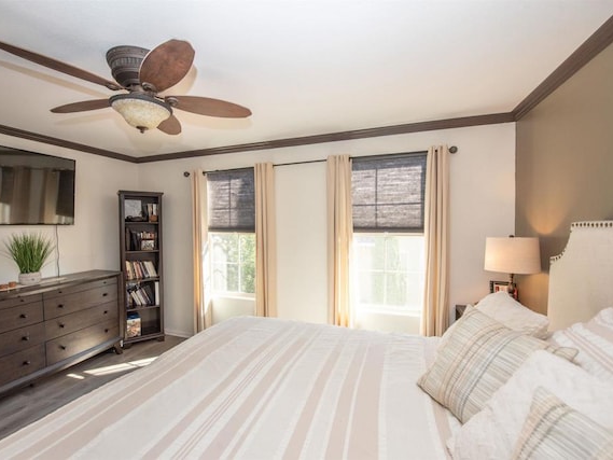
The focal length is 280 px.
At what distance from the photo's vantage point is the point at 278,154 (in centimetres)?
335

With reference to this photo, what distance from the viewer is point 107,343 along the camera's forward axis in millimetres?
3084

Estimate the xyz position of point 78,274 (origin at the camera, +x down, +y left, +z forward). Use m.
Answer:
(0.51, 2.65, 3.20)

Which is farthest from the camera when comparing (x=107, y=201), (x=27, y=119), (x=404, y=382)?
(x=107, y=201)

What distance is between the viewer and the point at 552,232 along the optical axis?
2.10 m

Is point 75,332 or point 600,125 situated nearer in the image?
point 600,125

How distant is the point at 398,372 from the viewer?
149 centimetres

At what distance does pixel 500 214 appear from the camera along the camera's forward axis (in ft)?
8.94

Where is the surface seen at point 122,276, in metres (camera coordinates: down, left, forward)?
(0.55, 2.19, 3.30)

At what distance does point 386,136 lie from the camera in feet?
9.74

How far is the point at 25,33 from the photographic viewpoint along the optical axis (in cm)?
139

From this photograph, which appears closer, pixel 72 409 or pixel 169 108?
pixel 72 409

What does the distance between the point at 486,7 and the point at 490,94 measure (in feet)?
3.60

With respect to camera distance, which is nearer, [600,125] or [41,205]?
[600,125]

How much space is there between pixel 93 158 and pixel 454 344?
166 inches

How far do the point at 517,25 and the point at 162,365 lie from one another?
2551 millimetres

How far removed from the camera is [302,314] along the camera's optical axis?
3.30 metres

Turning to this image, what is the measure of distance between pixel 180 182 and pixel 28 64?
2188 millimetres

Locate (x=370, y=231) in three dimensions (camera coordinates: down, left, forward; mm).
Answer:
(11, -665, 3023)

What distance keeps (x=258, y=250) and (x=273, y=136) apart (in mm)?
1316

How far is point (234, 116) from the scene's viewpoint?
172 cm

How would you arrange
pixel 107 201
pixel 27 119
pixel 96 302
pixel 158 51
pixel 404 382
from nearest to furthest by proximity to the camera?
pixel 158 51 → pixel 404 382 → pixel 27 119 → pixel 96 302 → pixel 107 201

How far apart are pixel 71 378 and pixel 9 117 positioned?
8.16 feet
